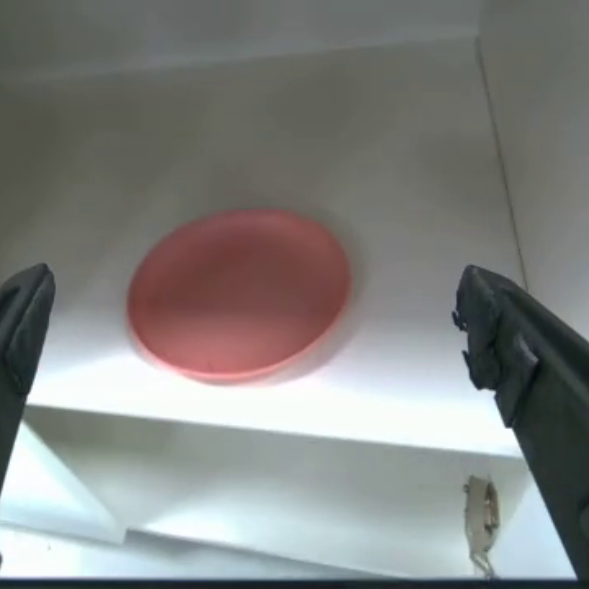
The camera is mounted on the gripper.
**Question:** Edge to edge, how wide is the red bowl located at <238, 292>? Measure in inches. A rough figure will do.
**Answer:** The red bowl located at <238, 292>: about 7 in.

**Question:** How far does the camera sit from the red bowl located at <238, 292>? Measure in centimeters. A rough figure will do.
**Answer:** 40 cm.

